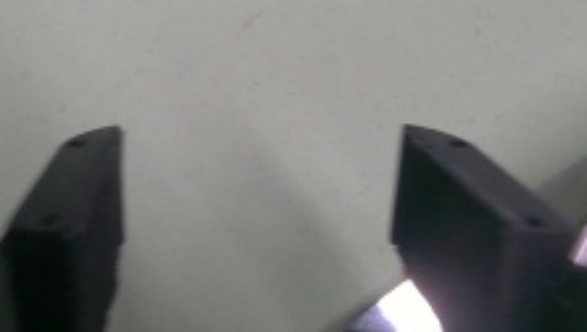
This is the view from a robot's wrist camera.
| range to point (309,180) (millimetres) | 156 |
| depth reading for point (359,90) (millimetres) | 161 |
| direct distance point (272,56)–point (309,180) (millimetres) | 36 |
| depth to point (180,83) (millimetres) | 156 |
| point (30,14) ↔ point (185,267) distance (millimetres) | 86 |
